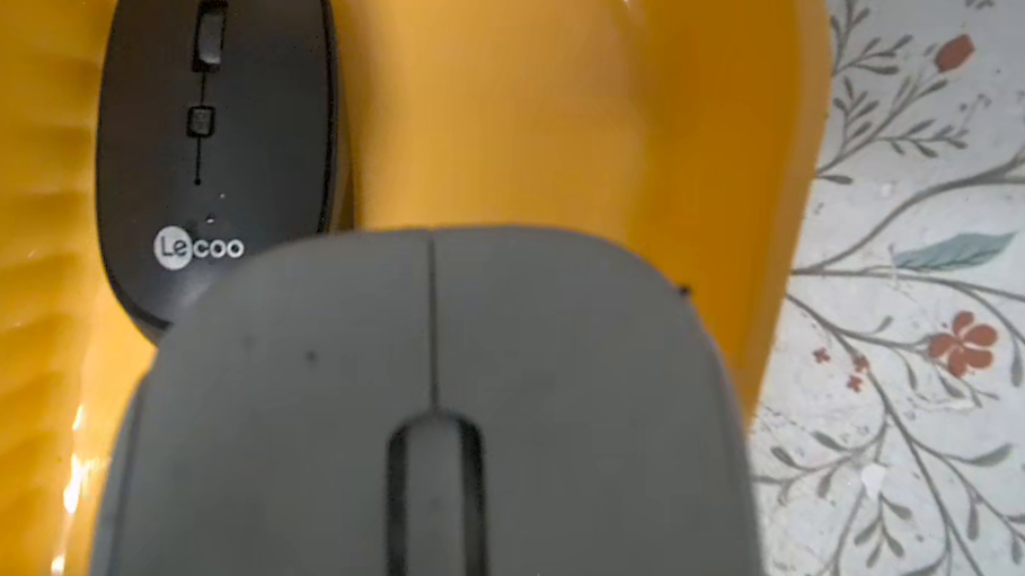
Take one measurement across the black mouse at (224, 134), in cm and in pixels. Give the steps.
Real span ≈ 5.7 cm
Endpoints: (97, 146), (341, 124)
Span in the image = √((341 - 97)² + (146 - 124)²) = 245 px
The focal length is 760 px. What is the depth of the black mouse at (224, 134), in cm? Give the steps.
Depth = focal length · real span / span in the image = 760 · 5.7 / 245 = 17.7 cm
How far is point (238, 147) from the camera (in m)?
0.172
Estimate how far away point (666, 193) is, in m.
0.187
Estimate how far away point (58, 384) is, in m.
0.201
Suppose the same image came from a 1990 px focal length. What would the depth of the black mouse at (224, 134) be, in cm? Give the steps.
Depth = focal length · real span / span in the image = 1990 · 5.7 / 245 = 46.3 cm
